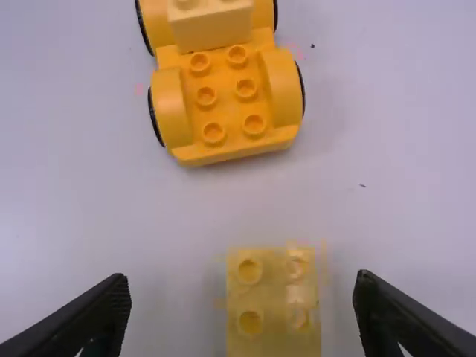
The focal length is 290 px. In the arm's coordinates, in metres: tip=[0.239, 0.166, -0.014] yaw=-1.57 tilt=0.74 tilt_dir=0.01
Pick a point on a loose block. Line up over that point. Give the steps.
Loose block: at (274, 302)
Where the gripper would land: (241, 288)
Gap right in the picture ≈ 0.011 m
Gap up in the picture ≈ -0.004 m
Picture right, in the arm's axes = (cos(yaw), sin(yaw)) = (cos(-1.57), sin(-1.57)) = (0.001, -1.000)
Picture up, in the arm's axes = (-sin(yaw), cos(yaw)) = (1.000, 0.001)
Move = gap right × picture right + gap up × picture up = 0.011 × (0.001, -1.000) + (-0.004) × (1.000, 0.001) = (-0.004, -0.011) m
Target = tip + move = (0.239, 0.166) + (-0.004, -0.011) = (0.235, 0.155) m
Length of the move = √((-0.004)² + (-0.011)²) = 0.012 m
Lined up already (within 0.02 m)? 0.012 < 0.02, so yes
